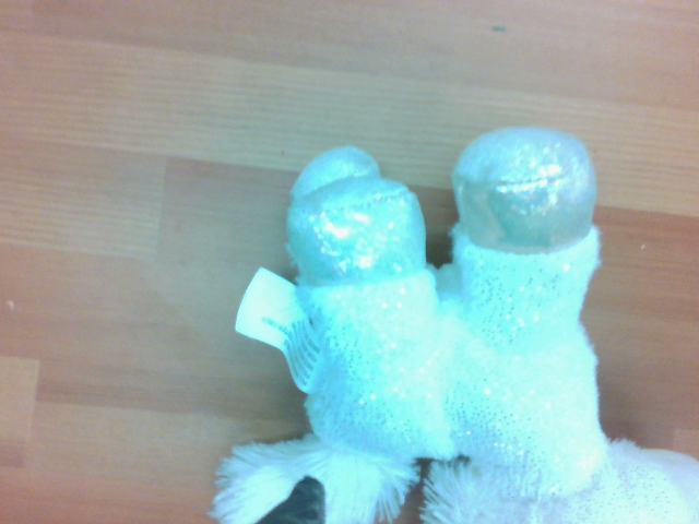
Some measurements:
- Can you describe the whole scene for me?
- A sparkly, pale blue-white plush toy lies on a brown wood-grain surface, with its stubby legs pointing up the picture. The ends of the legs are shiny and silvery, and a white label sticks out from one side. Fluffy white fur shows along the bottom edge, with a small dark shape among it.
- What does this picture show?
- It shows part of a glittery, pale plush toy with shiny feet lying on a wood-grain surface.
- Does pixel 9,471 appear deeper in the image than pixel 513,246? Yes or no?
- yes
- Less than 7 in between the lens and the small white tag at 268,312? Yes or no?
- no
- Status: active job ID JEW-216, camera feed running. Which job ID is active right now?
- The active job ID is JEW-216.
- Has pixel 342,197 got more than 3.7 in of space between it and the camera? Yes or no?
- yes
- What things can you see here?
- A plush toy, its label, a wood-grain surface
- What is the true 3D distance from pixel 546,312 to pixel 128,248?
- approx. 5.9 in
